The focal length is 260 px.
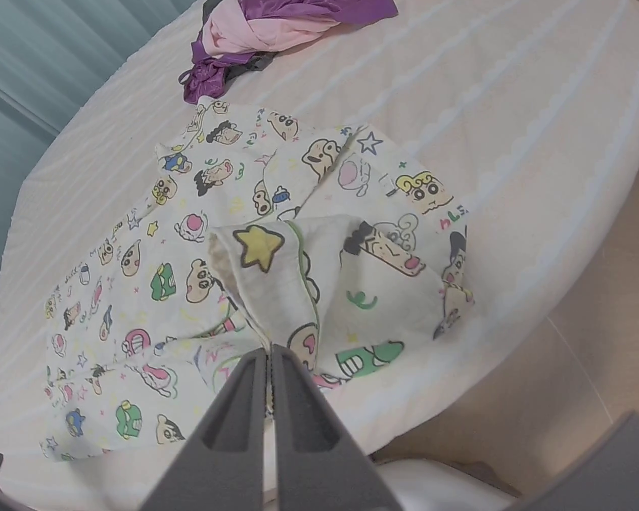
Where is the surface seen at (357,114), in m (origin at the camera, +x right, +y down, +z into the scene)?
(0.048, -0.156, 0.273)

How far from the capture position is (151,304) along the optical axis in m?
0.273

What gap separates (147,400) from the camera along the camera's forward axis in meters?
0.222

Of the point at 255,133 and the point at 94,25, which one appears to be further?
the point at 94,25

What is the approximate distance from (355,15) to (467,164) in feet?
0.946

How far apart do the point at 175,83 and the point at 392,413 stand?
677mm

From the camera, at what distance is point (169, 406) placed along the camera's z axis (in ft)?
0.705

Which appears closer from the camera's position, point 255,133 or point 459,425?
point 459,425

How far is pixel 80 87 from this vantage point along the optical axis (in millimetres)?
838

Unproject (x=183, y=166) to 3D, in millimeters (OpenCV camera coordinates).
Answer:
(-190, -125, 322)

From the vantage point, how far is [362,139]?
249 mm

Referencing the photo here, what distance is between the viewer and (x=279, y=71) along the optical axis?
342 mm

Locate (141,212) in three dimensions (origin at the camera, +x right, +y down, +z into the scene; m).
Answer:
(-0.253, -0.056, 0.314)

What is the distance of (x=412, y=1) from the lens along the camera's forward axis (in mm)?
311

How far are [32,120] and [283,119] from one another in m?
1.679

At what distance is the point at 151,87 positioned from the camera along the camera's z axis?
0.496 meters

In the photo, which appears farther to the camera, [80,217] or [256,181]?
[80,217]

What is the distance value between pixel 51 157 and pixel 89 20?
2.520 feet

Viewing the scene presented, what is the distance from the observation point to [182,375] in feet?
0.734

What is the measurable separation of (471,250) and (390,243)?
3.12 inches

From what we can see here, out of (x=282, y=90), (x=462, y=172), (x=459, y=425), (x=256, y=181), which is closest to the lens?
(x=459, y=425)

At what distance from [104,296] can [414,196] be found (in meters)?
0.412

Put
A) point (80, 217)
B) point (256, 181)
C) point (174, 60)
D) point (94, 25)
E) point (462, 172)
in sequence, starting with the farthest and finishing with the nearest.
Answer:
point (94, 25), point (174, 60), point (80, 217), point (256, 181), point (462, 172)
